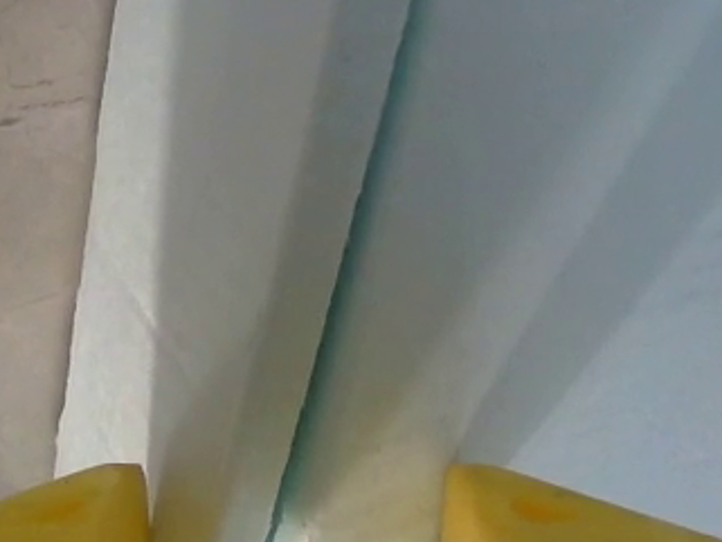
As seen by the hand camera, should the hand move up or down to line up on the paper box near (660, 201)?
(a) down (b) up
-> (b)
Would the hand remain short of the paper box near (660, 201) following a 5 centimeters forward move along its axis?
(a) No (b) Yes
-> (a)
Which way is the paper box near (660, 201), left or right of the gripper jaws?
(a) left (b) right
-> (b)
